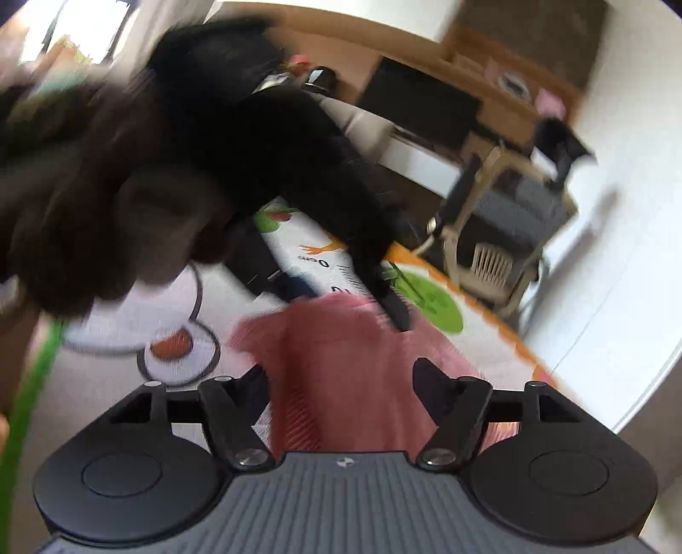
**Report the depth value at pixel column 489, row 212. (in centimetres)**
approx. 99.5cm

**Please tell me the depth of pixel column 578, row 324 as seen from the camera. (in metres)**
approx. 0.826m

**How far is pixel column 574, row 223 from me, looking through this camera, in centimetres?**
approx. 108.2cm

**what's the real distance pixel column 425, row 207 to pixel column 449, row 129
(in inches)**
approx. 21.1in

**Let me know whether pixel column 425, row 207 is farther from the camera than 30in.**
yes

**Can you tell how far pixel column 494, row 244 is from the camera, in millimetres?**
approx. 1062mm

